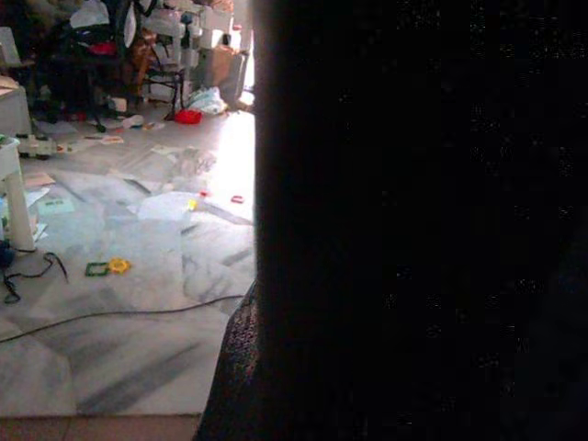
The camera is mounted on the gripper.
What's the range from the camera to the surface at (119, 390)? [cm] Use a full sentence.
In this image, the depth of the surface at (119, 390) is roughly 87.5 cm.

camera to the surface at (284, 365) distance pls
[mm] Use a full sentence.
In this image, the depth of the surface at (284, 365) is roughly 61 mm.

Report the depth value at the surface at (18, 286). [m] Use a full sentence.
The depth of the surface at (18, 286) is 1.099 m.

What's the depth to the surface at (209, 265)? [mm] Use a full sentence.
Relative to the camera, the surface at (209, 265) sits at a depth of 1337 mm.

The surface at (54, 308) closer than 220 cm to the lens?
yes

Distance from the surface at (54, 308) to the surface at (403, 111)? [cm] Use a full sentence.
The distance separating the surface at (403, 111) and the surface at (54, 308) is roughly 124.1 cm.

